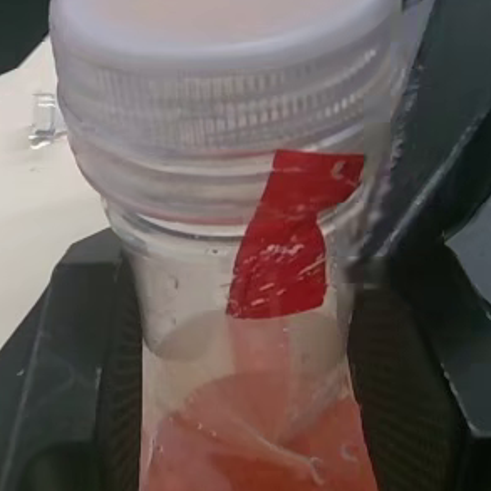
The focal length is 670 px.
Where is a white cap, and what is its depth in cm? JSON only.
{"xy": [245, 46], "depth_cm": 5.8}
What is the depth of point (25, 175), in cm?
38.7
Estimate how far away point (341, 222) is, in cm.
6.7
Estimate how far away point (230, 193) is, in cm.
6.4
